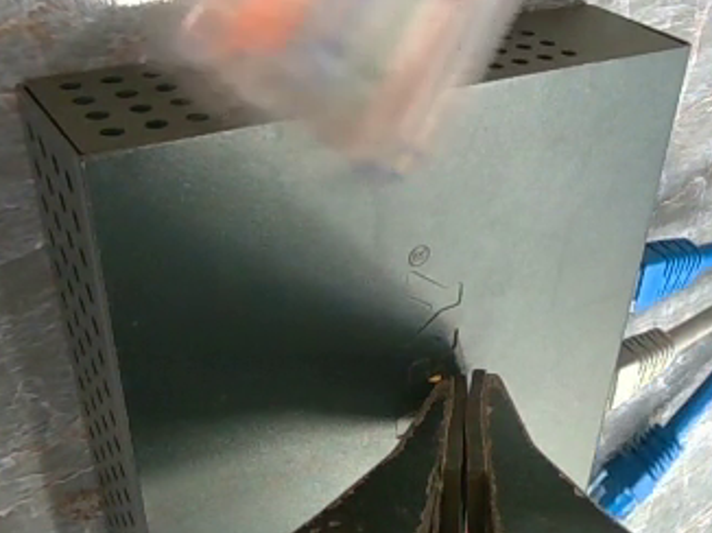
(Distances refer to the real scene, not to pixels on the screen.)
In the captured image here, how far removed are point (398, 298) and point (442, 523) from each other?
0.048 meters

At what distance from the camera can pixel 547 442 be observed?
0.572 feet

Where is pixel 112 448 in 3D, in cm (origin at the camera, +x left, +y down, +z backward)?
(3.5, 2.6, -12.8)

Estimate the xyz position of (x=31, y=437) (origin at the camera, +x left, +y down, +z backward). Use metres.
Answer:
(0.050, 0.027, -0.139)

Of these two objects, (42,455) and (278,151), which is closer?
(278,151)

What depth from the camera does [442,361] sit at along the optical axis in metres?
0.144

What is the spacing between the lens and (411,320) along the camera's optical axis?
0.134 metres

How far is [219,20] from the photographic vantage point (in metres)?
0.122

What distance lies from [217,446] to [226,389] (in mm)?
10

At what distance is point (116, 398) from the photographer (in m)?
0.116

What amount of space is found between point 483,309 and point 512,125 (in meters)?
0.033

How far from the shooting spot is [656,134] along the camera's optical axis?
14.4 centimetres

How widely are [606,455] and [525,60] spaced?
0.157 meters

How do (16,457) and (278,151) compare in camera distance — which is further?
(16,457)

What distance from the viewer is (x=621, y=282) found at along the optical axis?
0.160 meters

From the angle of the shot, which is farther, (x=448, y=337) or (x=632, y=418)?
(x=632, y=418)

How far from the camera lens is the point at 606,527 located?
3.23 inches

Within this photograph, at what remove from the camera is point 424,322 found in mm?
136

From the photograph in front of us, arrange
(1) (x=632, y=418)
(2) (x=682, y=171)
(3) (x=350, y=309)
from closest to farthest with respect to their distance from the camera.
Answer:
(3) (x=350, y=309) < (2) (x=682, y=171) < (1) (x=632, y=418)

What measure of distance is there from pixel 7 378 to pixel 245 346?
3.9 cm

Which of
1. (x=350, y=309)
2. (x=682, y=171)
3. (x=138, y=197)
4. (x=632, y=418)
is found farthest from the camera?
(x=632, y=418)

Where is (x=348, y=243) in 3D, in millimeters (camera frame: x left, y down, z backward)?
(1, -3, -120)

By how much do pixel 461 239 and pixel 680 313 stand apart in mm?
126
